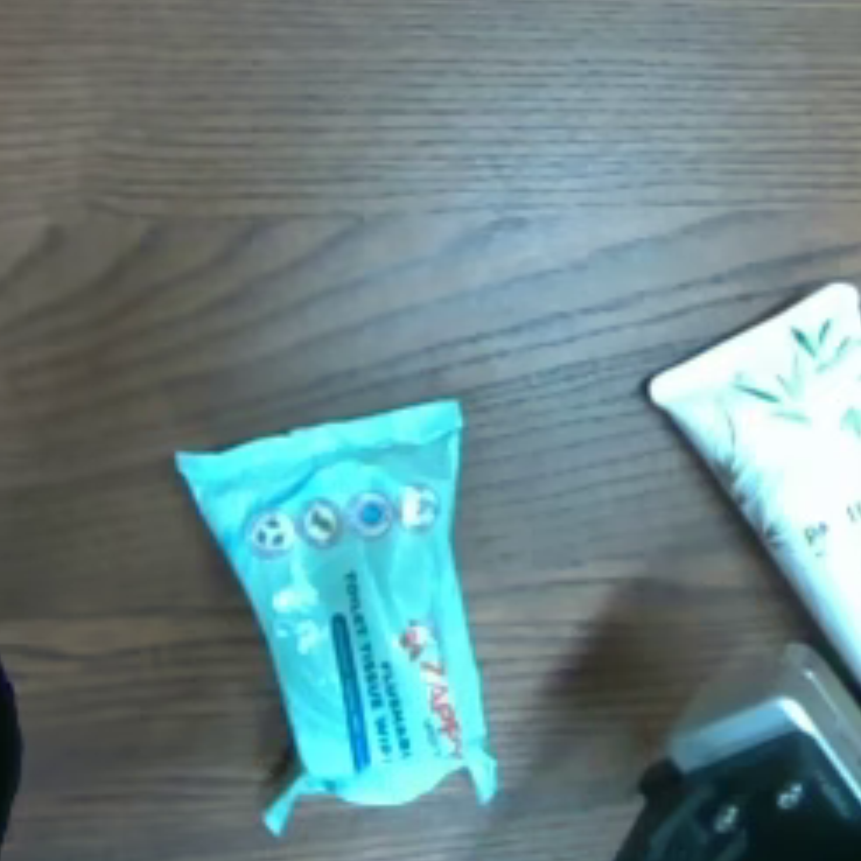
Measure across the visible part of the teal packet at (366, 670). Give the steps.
Physical span ≈ 11.7 cm
Edges: (317, 429), (394, 803)
Span in the image = sqrt((394 - 317)^2 + (803 - 429)^2) = 382 px
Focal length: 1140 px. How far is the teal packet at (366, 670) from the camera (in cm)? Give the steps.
Depth = focal length * physical span / span in the image = 1140 * 11.7 / 382 = 34.9 cm
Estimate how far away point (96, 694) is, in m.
0.353
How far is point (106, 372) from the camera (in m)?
0.357
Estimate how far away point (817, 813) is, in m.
0.263
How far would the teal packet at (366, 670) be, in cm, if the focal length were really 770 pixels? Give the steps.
Depth = focal length * physical span / span in the image = 770 * 11.7 / 382 = 23.6 cm
